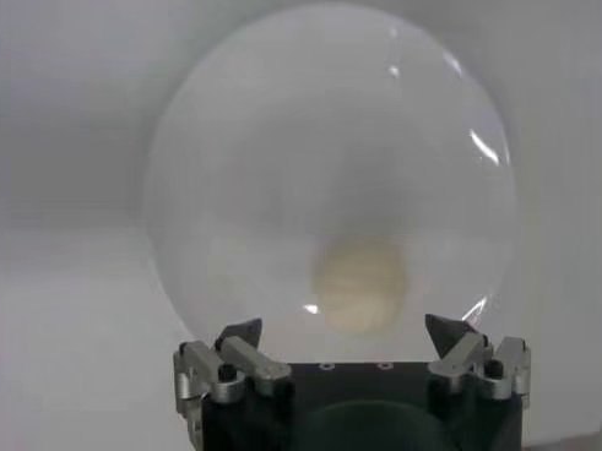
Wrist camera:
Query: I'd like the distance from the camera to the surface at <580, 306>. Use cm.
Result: The camera is separated from the surface at <580, 306> by 40.1 cm.
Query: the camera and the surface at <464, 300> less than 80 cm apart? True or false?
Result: True.
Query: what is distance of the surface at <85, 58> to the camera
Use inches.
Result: From the viewpoint of this photo, the surface at <85, 58> is 11.9 in away.
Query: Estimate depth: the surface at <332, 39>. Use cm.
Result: Along the camera's viewing axis, the surface at <332, 39> is 31.2 cm out.
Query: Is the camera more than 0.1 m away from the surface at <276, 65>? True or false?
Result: True.
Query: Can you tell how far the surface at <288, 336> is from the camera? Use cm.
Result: From the viewpoint of this photo, the surface at <288, 336> is 33.1 cm away.
